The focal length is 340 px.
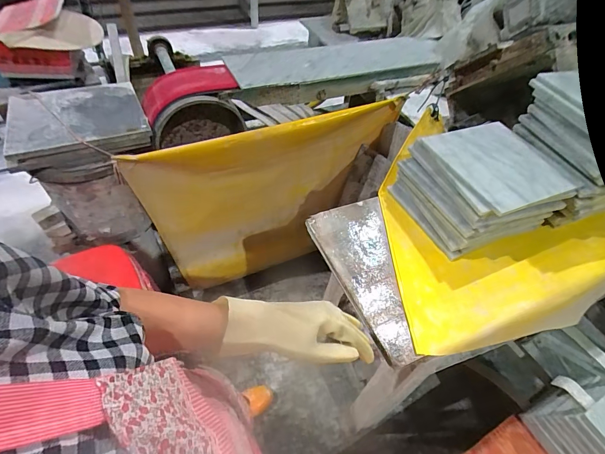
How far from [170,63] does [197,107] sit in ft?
1.521

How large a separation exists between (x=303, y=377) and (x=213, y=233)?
601 millimetres

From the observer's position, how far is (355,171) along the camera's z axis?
3.889 ft

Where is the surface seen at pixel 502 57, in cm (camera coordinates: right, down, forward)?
(48.0, -40.7, 80.7)

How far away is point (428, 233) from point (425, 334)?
0.691ft

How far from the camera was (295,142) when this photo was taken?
1.017m

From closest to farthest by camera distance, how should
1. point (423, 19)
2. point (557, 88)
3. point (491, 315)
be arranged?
1. point (491, 315)
2. point (557, 88)
3. point (423, 19)

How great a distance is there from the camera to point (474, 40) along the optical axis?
1111mm

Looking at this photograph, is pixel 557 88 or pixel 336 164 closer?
pixel 557 88

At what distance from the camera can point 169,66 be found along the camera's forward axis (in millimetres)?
1261

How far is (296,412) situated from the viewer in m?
1.121

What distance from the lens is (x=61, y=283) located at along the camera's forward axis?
0.733 ft

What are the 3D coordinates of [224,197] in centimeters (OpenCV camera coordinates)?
(-25.0, -9.6, 108.6)

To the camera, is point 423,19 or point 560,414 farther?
point 423,19

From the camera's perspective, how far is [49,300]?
0.221 m

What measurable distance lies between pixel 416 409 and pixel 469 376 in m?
0.223

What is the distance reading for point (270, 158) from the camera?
3.396ft

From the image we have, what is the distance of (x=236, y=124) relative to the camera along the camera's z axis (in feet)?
3.419

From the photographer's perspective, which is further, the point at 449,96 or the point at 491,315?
the point at 449,96

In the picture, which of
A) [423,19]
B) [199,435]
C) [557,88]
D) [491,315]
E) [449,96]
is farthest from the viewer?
[423,19]

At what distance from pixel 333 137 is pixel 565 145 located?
1.944 ft

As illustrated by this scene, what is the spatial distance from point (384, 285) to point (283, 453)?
801 millimetres

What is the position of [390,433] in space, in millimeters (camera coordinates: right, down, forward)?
(291, 683, 1111)
